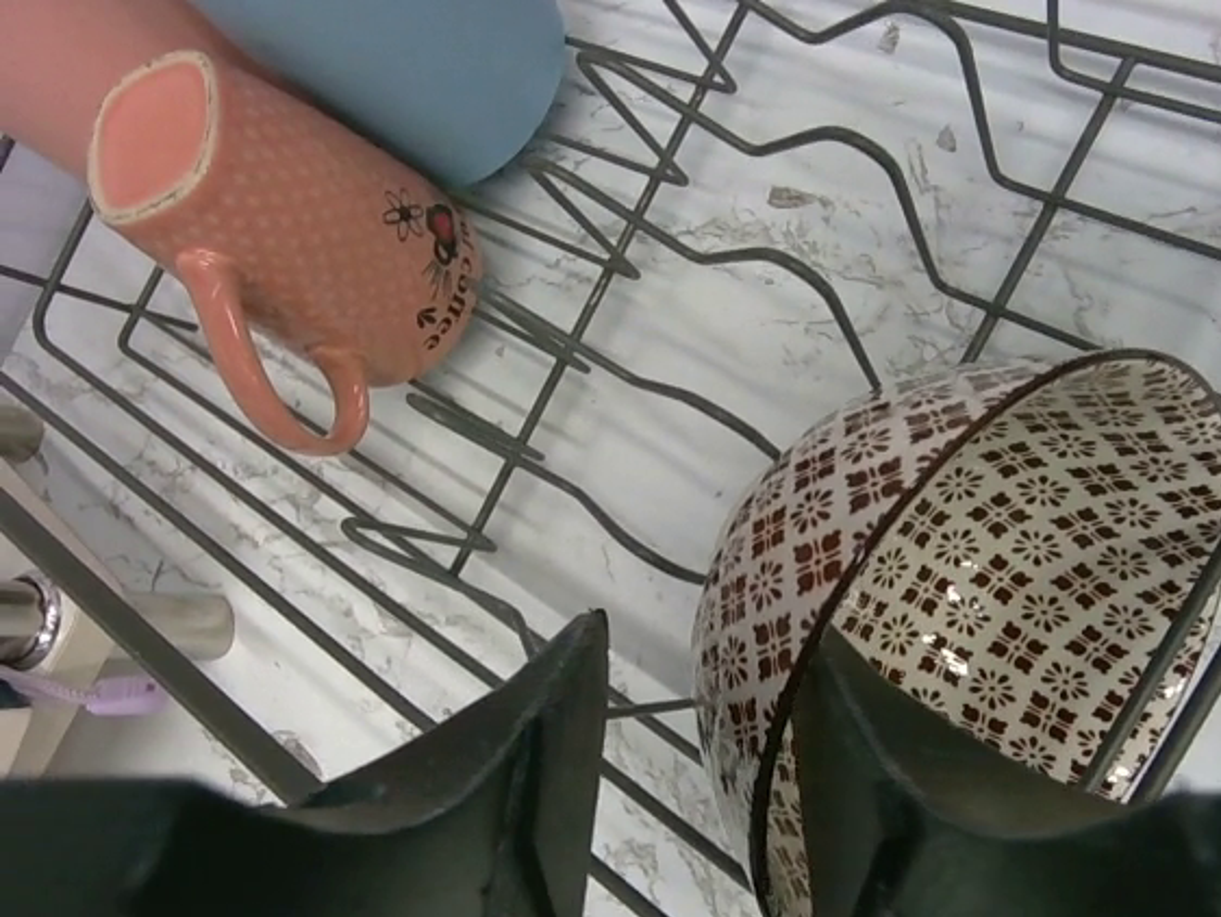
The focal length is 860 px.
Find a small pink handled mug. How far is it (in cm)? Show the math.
Position in the image: (296, 233)
Opposite edges: (194, 305), (360, 140)
Size in pixels = sqrt((360 - 194)^2 + (305 - 140)^2) = 234 px
Actual size: about 6.4 cm
Depth = focal length * actual size / size in pixels = 860 * 6.4 / 234 = 23.5 cm
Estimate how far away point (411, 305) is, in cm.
25.1
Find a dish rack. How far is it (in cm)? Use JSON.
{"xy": [587, 222], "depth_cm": 28.6}
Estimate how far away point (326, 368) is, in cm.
25.0
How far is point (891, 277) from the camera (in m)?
0.245
